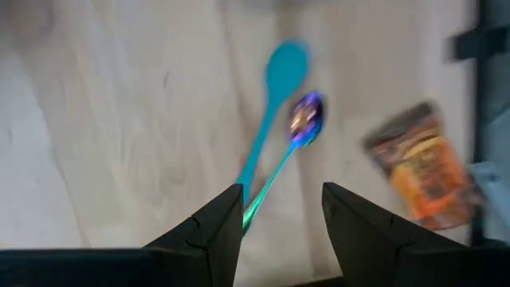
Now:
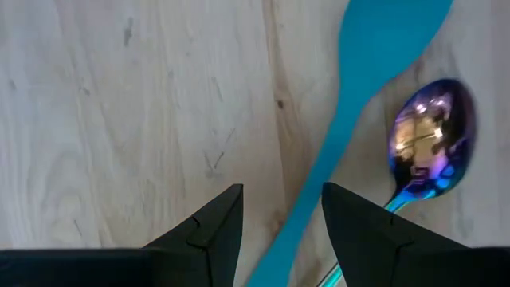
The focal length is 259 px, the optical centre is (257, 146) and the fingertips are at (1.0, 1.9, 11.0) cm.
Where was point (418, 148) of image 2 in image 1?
[303, 123]
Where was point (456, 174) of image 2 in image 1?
[317, 132]
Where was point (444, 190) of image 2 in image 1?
[312, 140]
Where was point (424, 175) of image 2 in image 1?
[304, 134]
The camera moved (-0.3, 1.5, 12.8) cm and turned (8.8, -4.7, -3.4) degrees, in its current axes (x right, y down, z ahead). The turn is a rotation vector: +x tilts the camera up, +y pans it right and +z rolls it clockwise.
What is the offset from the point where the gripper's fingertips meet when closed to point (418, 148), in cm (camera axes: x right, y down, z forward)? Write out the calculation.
In image 1: (303, 123)
Lens distortion: small
Without the rotation = (303, 123) rotated by (-8.8, 4.7, 3.4) degrees = (325, 166)
Parallax in x = 325 - 418 = -93 px
Pixels from centre = 325 - 257 = 68 px
Depth = (focal length · move right - pixels from centre · move ahead) / parallax = (259 · (-0.3) - 68 · 12.8) / (-93) = (-77.7 - 870.4) / (-93) = -948.1 / (-93) = 10.2 cm
Right of the camera = (x - centre x) · depth / focal length = (418 - 257) · 10.2 / 259 = 6.3 cm
Down from the camera = (y - centre y) · depth / focal length = (148 - 146) · 10.2 / 259 = 0.1 cm
From the fingertips = (right, down, depth) - fingertips = (6.3, 0.1, 10.2) - (1.0, 1.9, 11.0) = (5.3, -1.8, -0.8) cm
Would closing now pinch that exact spot? no
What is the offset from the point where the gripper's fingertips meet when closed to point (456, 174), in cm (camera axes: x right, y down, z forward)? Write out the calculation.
In image 1: (317, 132)
Lens distortion: small
Without the rotation = (317, 132) rotated by (-8.8, 4.7, 3.4) degrees = (340, 176)
Parallax in x = 340 - 456 = -116 px
Pixels from centre = 340 - 257 = 83 px
Depth = (focal length · move right - pixels from centre · move ahead) / parallax = (259 · (-0.3) - 83 · 12.8) / (-116) = (-77.7 - 1062.4) / (-116) = -1140.1 / (-116) = 9.8 cm
Right of the camera ≈ 7.7 cm
Down from the camera ≈ 1.1 cm
From the fingertips = (right, down, depth) - fingertips = (7.7, 1.1, 9.8) - (1.0, 1.9, 11.0) = (6.7, -0.8, -1.2) cm
Would closing now pinch that exact spot? no
